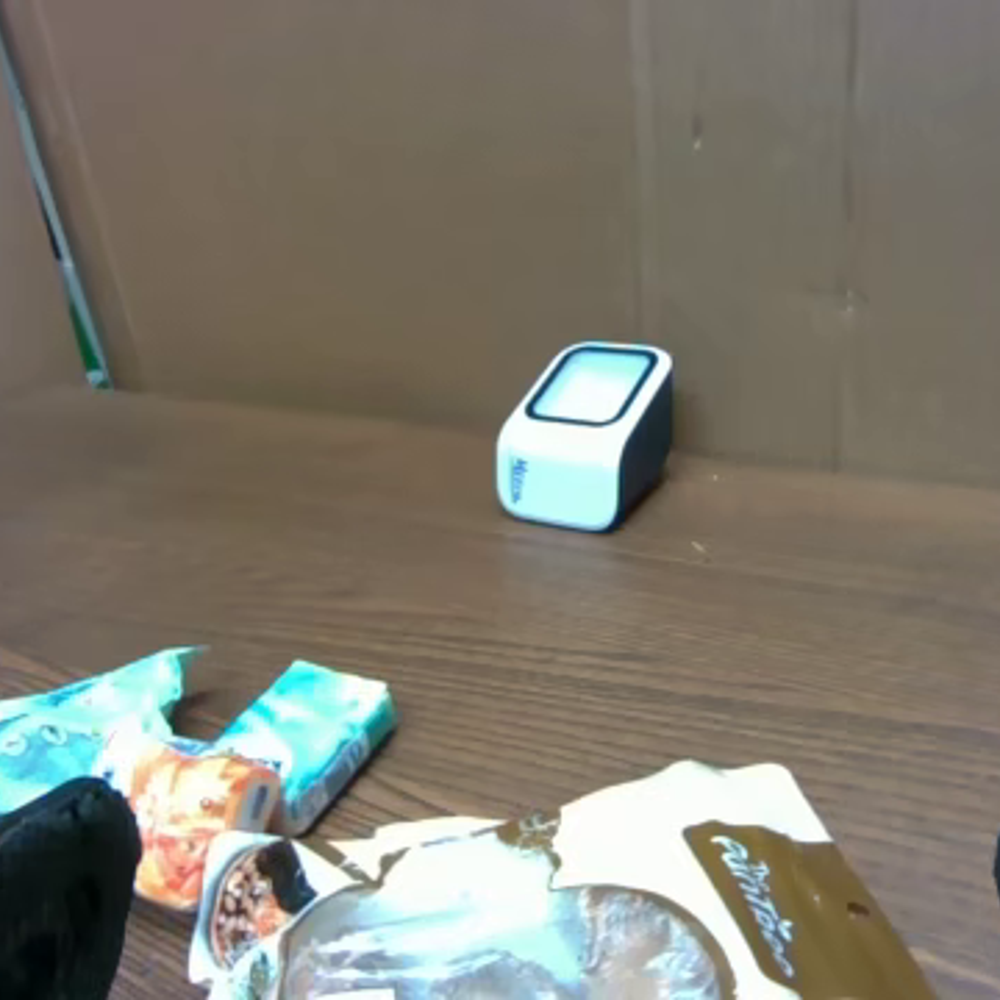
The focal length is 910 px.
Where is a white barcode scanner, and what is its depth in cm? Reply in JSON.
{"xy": [584, 445], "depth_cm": 56.0}
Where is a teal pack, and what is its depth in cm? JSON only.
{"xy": [312, 731], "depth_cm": 37.1}
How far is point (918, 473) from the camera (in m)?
0.611
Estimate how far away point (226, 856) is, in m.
0.301
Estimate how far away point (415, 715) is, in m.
0.421
